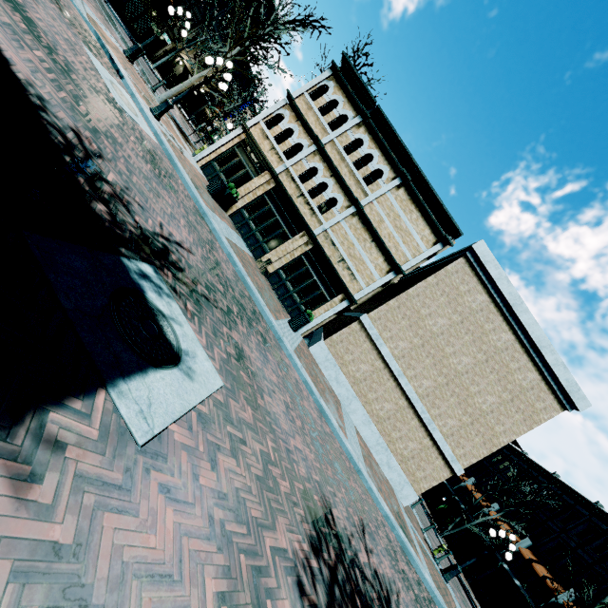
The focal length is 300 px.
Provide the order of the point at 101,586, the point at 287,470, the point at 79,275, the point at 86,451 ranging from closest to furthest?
the point at 101,586
the point at 86,451
the point at 79,275
the point at 287,470

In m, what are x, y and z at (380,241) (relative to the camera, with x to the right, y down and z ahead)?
(3.99, -3.25, 15.86)

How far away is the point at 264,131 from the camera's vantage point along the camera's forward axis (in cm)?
1645

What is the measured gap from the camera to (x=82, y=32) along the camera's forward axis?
30.2 feet

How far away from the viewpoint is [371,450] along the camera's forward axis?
15.6 m

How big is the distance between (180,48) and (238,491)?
120 feet

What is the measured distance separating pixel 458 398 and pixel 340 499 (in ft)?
37.5

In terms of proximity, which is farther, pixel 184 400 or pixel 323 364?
pixel 323 364

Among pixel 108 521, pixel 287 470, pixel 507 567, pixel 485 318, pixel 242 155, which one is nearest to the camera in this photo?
pixel 108 521

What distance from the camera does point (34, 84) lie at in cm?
432

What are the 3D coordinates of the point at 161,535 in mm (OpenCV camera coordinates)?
(-1006, 1638, 2152)

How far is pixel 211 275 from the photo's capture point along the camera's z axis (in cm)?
720

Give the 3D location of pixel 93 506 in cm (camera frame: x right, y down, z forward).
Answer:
(-128, 123, 184)

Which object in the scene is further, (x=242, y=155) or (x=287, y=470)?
(x=242, y=155)

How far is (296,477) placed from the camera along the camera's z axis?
5.02 m

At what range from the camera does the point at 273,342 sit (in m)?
9.31

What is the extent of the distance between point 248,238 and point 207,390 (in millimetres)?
13602

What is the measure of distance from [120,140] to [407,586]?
12485mm

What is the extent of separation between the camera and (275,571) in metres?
3.11

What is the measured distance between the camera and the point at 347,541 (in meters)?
5.48

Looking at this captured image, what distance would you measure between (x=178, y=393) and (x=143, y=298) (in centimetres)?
128

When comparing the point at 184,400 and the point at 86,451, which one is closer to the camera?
the point at 86,451

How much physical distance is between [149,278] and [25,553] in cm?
322
